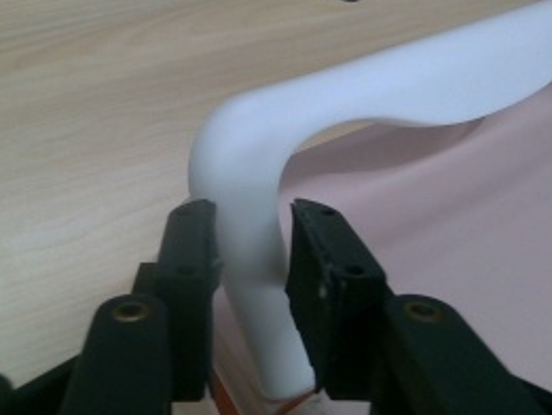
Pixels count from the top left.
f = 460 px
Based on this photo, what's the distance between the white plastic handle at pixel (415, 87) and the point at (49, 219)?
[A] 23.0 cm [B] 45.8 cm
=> [A]
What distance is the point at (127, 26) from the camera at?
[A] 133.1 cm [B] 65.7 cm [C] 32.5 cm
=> [C]
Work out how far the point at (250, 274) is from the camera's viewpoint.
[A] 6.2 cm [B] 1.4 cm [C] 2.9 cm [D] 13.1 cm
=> [D]
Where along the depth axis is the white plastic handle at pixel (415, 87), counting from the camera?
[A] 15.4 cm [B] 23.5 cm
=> [A]
